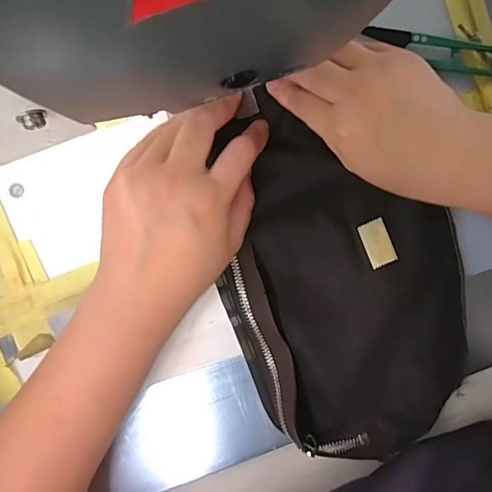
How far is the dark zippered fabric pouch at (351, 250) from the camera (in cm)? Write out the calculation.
Opposite edges: (265, 86), (298, 447)
True size ≈ 24.3 cm
Apparent size = √((298 - 265)² + (447 - 86)²) = 363 px
Focal length ≈ 440 px
Distance = focal length · true size / apparent size = 440 · 24.3 / 363 = 29.5 cm
